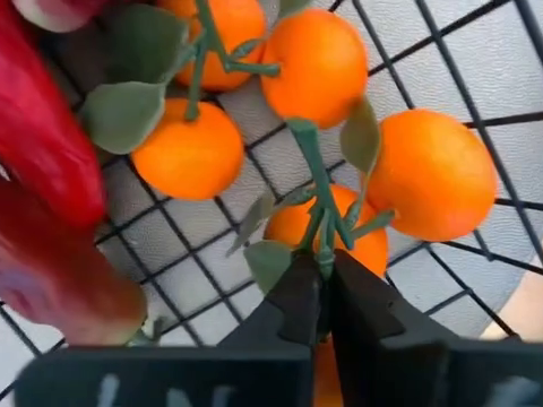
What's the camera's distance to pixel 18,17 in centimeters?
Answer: About 10.3 cm
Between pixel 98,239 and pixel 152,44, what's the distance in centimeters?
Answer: About 9.5 cm
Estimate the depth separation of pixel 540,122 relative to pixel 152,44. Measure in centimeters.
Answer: About 2.7 cm
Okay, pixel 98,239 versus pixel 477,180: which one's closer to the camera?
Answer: Pixel 477,180
